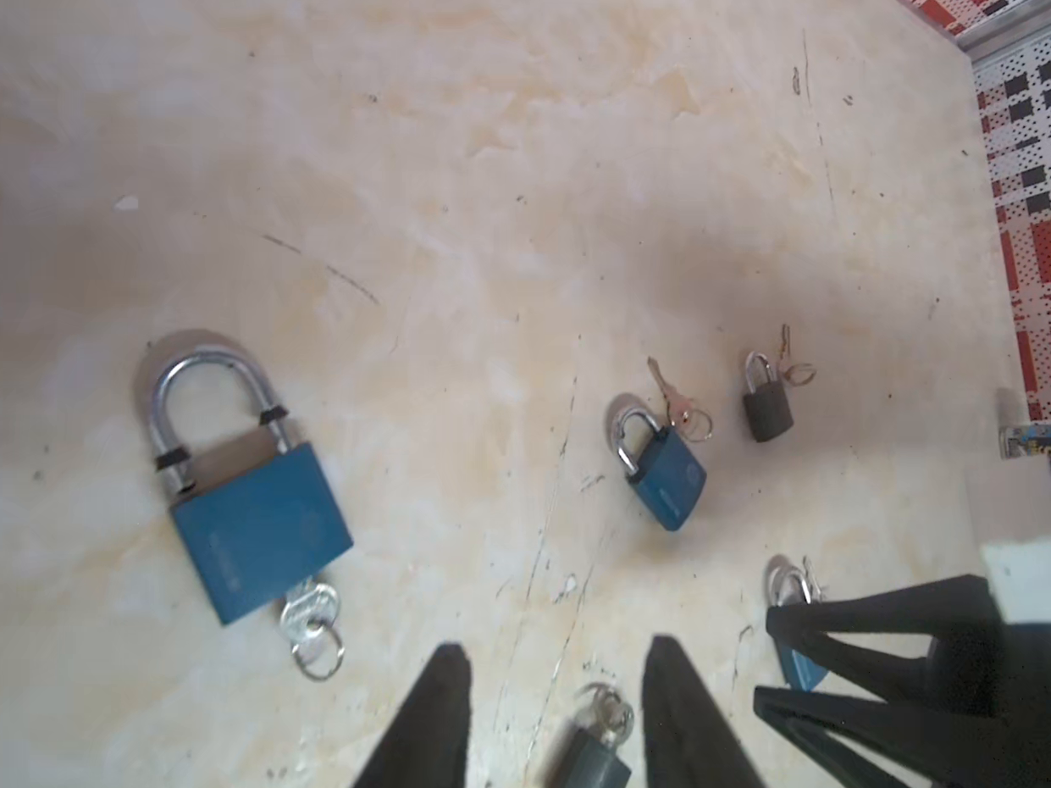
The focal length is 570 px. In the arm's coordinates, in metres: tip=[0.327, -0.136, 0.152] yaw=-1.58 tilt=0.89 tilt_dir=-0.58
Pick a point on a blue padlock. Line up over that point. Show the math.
Blue padlock: at (251, 524)
Spot straight below the gripper: (336, 586)
Gap right in the image ~ -0.032 m
Gap up in the image ~ 0.021 m
Image right, in the arm's axes = (cos(yaw), sin(yaw)) = (cos(-1.58), sin(-1.58)) = (-0.009, -1.000)
Image up, in the arm's axes = (-sin(yaw), cos(yaw)) = (1.000, -0.009)
Move = gap right * image right + gap up * image up = -0.032 * (-0.009, -1.000) + 0.021 * (1.000, -0.009) = (0.021, 0.032) m
Goal = tip + move = (0.327, -0.136) + (0.021, 0.032) = (0.348, -0.104) m
Length of the move = sqrt(0.021**2 + 0.032**2) = 0.038 m
Already lined up (within 0.02 m)? 0.038 >= 0.02, so no
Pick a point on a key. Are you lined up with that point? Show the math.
Key: at (308, 619)
Spot straight below the gripper: (336, 586)
Gap right in the image ~ -0.008 m
Gap up in the image ~ -0.010 m
Image right, in the arm's axes = (cos(yaw), sin(yaw)) = (cos(-1.58), sin(-1.58)) = (-0.009, -1.000)
Image up, in the arm's axes = (-sin(yaw), cos(yaw)) = (1.000, -0.009)
Move = gap right * image right + gap up * image up = -0.008 * (-0.009, -1.000) + (-0.010) * (1.000, -0.009) = (-0.010, 0.008) m
Goal = tip + move = (0.327, -0.136) + (-0.010, 0.008) = (0.317, -0.128) m
Length of the move = sqrt((-0.010)**2 + 0.008**2) = 0.013 m
Lined up (within 0.02 m)? 0.013 < 0.02, so yes
